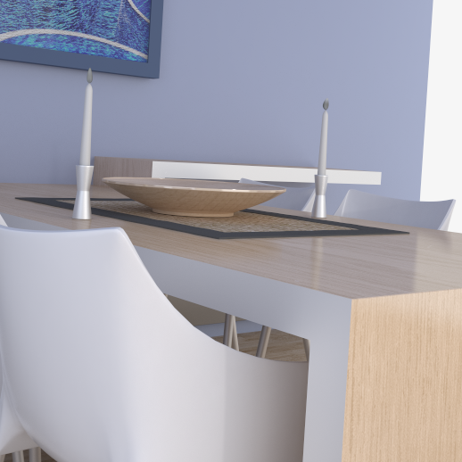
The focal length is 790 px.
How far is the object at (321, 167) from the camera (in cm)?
229.8
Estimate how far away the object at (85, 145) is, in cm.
181.7
